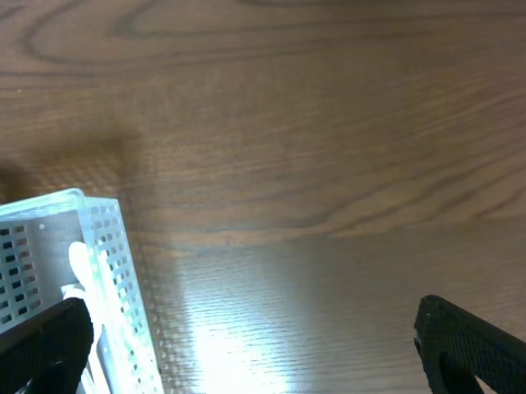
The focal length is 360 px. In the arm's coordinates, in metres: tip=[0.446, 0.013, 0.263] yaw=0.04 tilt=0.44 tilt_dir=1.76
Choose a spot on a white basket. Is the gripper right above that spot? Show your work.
White basket: pixel (12, 239)
Spot straight below the gripper: (265, 230)
Offset right in the picture ≈ -0.255 m
Offset up in the picture ≈ -0.011 m
Picture right, in the arm's axes = (cos(yaw), sin(yaw)) = (cos(0.04), sin(0.04)) = (0.999, 0.040)
Picture up, in the arm's axes = (-sin(yaw), cos(yaw)) = (-0.040, 0.999)
Move = offset right × picture right + offset up × picture up = -0.255 × (0.999, 0.040) + (-0.011) × (-0.040, 0.999) = (-0.254, -0.021) m
New position = tip + move = (0.446, 0.013) + (-0.254, -0.021) = (0.192, -0.008) m
Distance to move = √((-0.254)² + (-0.021)²) = 0.255 m
Lined up (within 0.02 m)? 0.255 ≥ 0.02, so no
